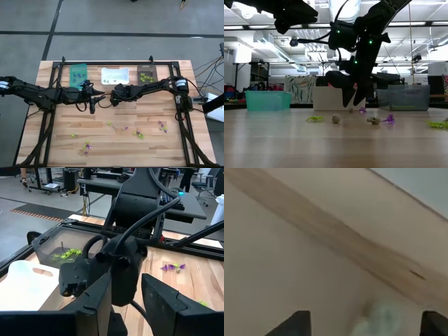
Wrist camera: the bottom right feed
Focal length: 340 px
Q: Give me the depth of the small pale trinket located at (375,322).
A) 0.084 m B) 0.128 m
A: B) 0.128 m
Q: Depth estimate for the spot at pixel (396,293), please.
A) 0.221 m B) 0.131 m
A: B) 0.131 m
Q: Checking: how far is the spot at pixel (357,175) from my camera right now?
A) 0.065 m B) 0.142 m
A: B) 0.142 m
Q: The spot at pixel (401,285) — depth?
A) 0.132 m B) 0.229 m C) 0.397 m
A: A) 0.132 m
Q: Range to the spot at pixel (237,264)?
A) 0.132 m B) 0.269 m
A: A) 0.132 m
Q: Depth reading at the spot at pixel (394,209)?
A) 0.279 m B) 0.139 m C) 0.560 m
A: B) 0.139 m
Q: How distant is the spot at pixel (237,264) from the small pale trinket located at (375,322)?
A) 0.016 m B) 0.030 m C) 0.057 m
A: C) 0.057 m
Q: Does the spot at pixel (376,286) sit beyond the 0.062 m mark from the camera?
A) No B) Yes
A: B) Yes
